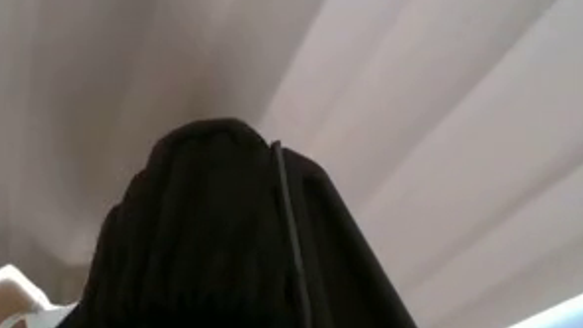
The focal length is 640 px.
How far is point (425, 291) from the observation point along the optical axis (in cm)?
113.5

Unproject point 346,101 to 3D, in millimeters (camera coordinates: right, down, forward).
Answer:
(59, -68, 738)

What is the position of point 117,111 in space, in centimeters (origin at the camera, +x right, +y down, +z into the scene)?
(-21.4, -6.4, 77.8)

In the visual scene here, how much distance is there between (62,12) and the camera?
677 millimetres

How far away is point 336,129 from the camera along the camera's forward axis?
30.64 inches

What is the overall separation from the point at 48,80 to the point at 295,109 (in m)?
0.306

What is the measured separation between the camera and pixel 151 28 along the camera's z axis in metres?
0.663

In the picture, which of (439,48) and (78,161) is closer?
(439,48)

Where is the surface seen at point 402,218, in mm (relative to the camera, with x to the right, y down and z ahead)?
(153, 78, 938)

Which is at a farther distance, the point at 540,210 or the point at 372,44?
the point at 540,210

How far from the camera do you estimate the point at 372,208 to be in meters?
0.915

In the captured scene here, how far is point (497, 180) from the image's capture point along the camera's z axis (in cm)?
85.3

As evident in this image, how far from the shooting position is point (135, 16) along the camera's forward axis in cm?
65.2

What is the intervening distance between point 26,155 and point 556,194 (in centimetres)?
72.0

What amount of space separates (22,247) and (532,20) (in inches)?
35.72

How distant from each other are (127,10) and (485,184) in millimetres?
498

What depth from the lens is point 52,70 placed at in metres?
0.753

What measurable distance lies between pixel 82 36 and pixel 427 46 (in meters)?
0.364

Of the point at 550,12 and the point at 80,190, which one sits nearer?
the point at 550,12

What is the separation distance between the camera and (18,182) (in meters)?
0.959

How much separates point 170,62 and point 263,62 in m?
0.103
